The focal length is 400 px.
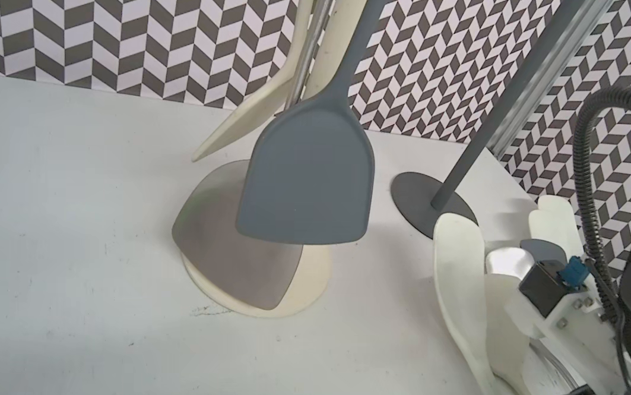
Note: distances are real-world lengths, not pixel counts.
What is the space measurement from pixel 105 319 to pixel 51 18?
0.303 m

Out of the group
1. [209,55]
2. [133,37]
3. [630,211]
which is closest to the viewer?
[133,37]

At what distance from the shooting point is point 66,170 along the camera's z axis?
38.0cm

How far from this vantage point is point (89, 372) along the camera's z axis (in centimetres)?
27.2

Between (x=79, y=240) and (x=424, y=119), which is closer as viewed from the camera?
(x=79, y=240)

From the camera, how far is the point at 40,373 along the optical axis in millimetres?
263

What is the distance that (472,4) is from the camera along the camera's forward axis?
58.6cm

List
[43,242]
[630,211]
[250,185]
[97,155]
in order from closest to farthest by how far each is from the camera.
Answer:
[250,185] → [43,242] → [97,155] → [630,211]

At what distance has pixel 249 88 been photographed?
0.547 m

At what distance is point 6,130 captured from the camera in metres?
0.388

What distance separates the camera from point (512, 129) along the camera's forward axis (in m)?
0.807

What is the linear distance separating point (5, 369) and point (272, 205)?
0.605 ft

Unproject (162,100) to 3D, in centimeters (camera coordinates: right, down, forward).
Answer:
(-18.8, -11.4, 50.9)

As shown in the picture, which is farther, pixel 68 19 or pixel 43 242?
pixel 68 19

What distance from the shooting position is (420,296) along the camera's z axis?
427 millimetres

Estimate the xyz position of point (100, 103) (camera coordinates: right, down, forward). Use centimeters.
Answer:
(-24.0, -10.0, 46.3)

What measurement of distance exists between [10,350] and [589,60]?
886mm

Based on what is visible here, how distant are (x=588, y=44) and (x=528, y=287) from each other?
0.647 metres

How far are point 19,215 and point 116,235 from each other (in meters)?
0.070

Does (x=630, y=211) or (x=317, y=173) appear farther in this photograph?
(x=630, y=211)

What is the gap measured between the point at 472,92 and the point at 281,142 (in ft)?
1.891

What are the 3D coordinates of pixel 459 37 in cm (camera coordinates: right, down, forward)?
(23.7, -24.4, 62.0)

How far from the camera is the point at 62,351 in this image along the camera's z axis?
275 mm
